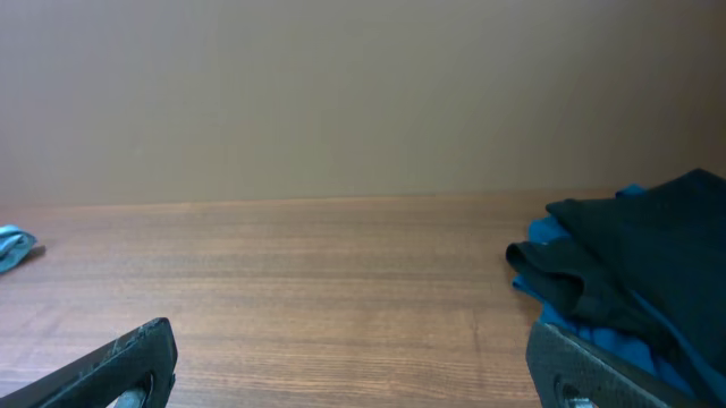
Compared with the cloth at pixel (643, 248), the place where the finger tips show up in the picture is lower.
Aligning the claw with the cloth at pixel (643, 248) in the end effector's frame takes 0.28m right and 0.12m down.
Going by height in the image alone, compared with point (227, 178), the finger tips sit lower.
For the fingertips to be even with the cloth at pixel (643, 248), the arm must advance 0.24m.
